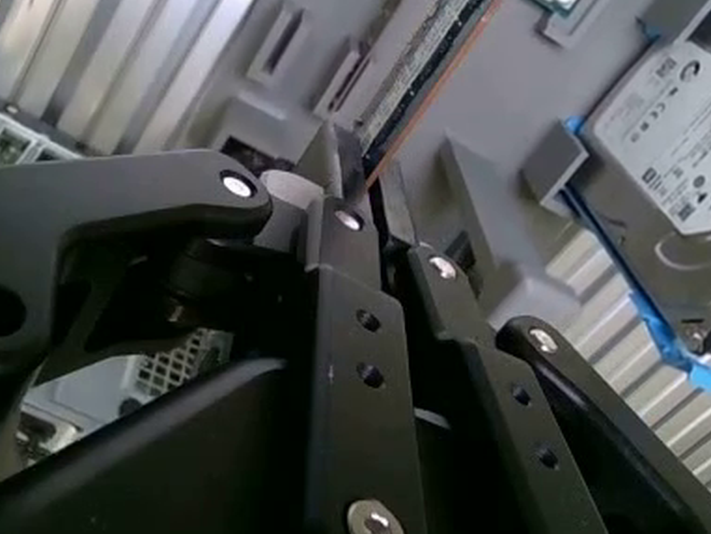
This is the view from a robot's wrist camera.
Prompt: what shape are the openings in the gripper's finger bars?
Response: Small and round

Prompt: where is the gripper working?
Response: Over a grey surface with computer parts

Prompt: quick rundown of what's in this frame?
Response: A black two-finger gripper reaches toward a thin board-like strip, with a drive in a blue-trimmed holder off to the right and ridged light panels around.

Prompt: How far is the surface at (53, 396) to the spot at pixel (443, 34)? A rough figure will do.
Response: approx. 195 mm

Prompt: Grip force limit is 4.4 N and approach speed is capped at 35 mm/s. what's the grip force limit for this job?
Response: The grip force limit is 4.4 N.

